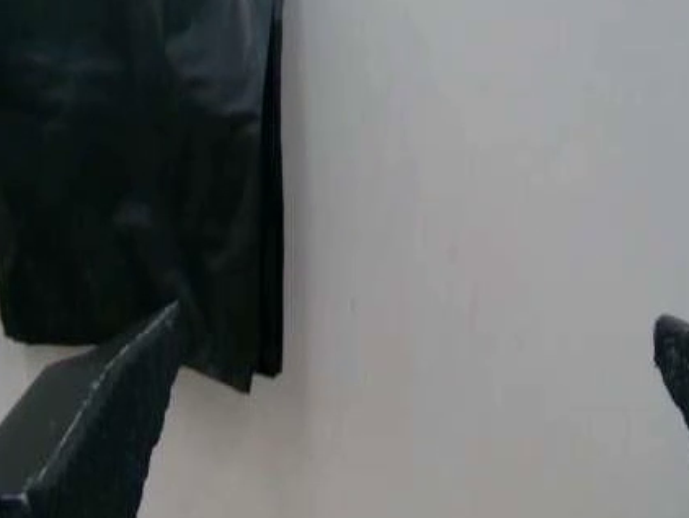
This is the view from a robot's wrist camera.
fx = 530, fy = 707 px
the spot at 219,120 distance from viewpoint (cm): 47.1
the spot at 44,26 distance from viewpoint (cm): 48.7
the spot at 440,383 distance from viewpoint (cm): 56.2
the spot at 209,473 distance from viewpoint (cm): 59.2
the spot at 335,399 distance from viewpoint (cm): 57.1
